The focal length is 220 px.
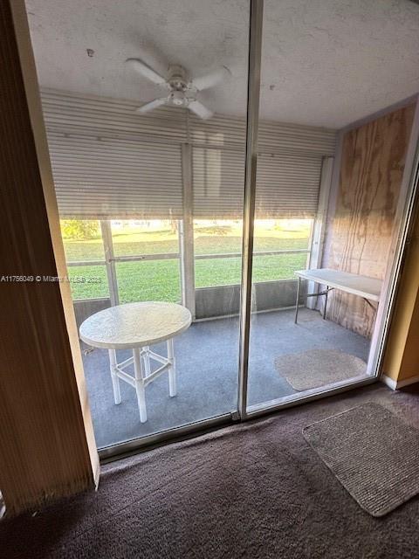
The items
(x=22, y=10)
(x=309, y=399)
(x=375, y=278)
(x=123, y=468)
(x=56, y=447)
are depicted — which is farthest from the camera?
(x=375, y=278)

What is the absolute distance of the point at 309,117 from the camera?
7.43 ft

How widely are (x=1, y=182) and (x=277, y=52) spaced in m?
1.91

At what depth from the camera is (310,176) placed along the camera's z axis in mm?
2418

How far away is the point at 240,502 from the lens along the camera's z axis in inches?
42.6

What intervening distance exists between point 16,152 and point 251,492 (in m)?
1.76

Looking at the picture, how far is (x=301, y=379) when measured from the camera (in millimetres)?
1943

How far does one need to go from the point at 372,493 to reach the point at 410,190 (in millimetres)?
1855

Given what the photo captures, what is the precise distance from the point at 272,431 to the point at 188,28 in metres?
2.62

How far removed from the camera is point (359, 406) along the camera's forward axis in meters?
1.65

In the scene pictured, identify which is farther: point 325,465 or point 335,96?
point 335,96

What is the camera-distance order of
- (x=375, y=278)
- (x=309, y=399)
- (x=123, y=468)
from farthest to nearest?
1. (x=375, y=278)
2. (x=309, y=399)
3. (x=123, y=468)

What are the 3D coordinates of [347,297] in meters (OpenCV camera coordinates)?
(1.73, 0.22, 2.77)

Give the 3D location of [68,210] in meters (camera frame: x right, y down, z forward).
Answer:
(-0.95, -0.47, 1.49)

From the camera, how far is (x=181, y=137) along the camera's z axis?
2.25 meters

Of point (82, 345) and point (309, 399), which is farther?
point (309, 399)

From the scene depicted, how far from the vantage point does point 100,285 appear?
1646 millimetres

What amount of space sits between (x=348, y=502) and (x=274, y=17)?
2.63 m

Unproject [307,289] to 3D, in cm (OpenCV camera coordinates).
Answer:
(120, 12, 271)

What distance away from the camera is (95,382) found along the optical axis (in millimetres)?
1724

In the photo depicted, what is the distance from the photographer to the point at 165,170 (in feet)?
7.47

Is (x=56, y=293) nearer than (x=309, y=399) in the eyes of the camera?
Yes

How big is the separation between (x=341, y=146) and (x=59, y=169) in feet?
9.19
